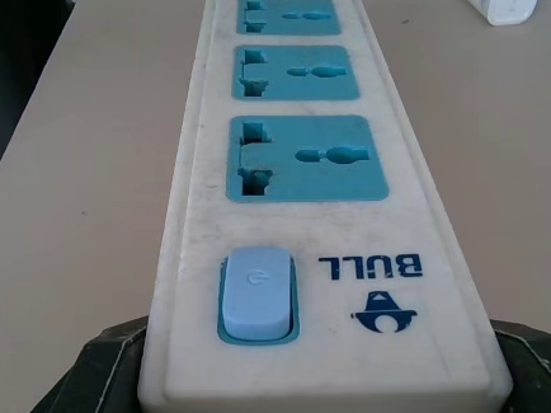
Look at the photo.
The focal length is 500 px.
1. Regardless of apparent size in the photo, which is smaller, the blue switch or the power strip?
the blue switch
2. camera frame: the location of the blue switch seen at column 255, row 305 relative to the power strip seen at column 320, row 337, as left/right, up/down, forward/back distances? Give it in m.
0.010 m to the left, 0.005 m up, 0.000 m back
